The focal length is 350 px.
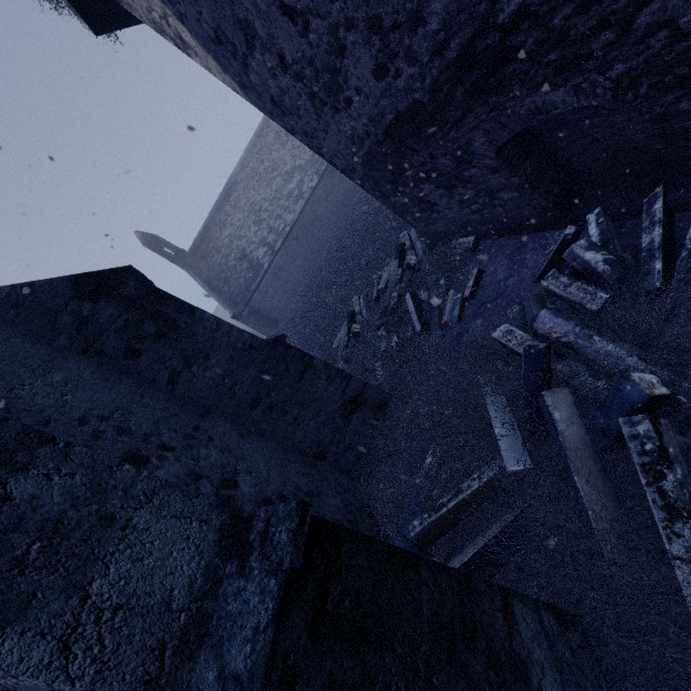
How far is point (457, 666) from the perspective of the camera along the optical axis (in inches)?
56.4

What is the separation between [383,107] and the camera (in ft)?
13.0

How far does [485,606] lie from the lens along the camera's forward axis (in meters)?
1.69

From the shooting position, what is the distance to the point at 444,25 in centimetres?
262

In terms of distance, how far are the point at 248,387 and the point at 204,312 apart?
1053mm

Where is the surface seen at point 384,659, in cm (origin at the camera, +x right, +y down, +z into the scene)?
(15, 119, 131)

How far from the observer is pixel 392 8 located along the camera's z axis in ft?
8.93

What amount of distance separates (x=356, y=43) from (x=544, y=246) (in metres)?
3.14

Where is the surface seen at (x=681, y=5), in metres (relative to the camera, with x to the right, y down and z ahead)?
(1.15, -1.16, 1.18)

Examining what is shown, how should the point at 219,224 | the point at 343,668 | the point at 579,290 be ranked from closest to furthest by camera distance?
1. the point at 343,668
2. the point at 579,290
3. the point at 219,224

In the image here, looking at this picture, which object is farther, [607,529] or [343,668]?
[607,529]

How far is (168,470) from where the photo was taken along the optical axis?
2.91m

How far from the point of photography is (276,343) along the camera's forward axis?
4453 mm

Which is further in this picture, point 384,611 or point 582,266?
point 582,266

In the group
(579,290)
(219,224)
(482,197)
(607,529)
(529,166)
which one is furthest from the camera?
(219,224)

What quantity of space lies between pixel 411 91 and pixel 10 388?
14.6 ft

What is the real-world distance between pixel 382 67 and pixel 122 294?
3596mm

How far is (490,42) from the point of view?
255cm

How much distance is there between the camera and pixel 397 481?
13.4 ft

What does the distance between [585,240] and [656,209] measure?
553 millimetres

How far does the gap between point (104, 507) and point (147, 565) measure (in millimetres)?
259

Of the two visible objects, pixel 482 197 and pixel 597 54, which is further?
pixel 482 197

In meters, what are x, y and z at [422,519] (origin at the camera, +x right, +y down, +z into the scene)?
(0.68, 1.53, 3.04)
